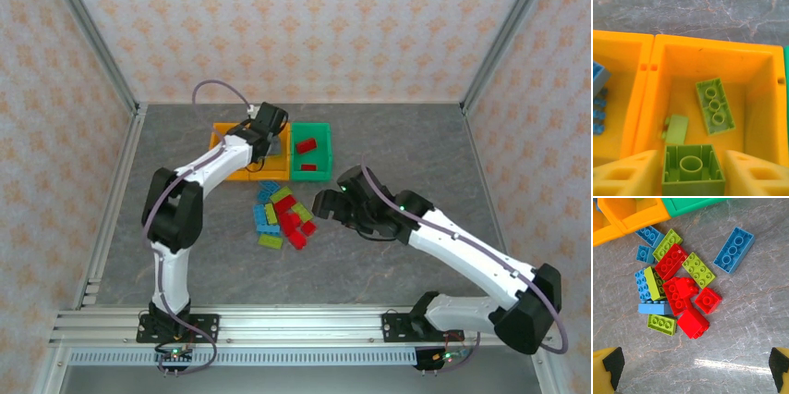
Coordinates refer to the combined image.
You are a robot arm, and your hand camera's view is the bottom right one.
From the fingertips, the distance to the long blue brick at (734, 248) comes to 194 mm.
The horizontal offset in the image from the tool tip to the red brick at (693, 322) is 4 mm left.
